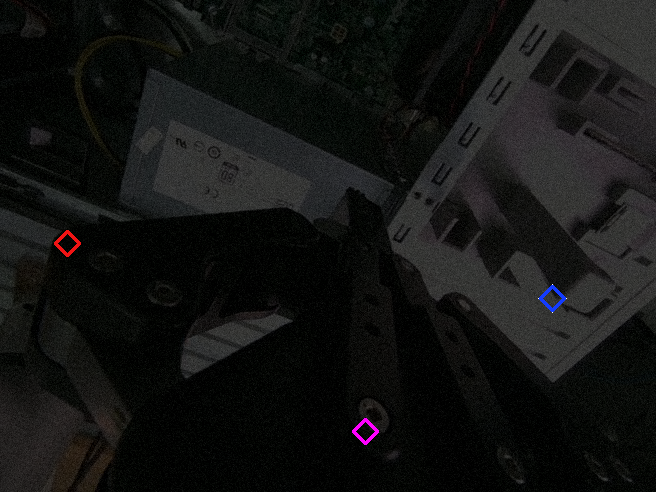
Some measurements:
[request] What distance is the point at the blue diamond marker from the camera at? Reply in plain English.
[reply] From the viewpoint of this photo, the point at the blue diamond marker is 45.3 cm away.
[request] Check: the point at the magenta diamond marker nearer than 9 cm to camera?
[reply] Yes
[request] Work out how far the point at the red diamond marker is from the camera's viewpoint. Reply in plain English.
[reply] In this image, the depth of the point at the red diamond marker is roughly 7.6 cm.
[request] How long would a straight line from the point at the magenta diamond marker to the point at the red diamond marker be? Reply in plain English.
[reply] In the real scene, the point at the magenta diamond marker and the point at the red diamond marker are separated by 6.3 cm, point to point.
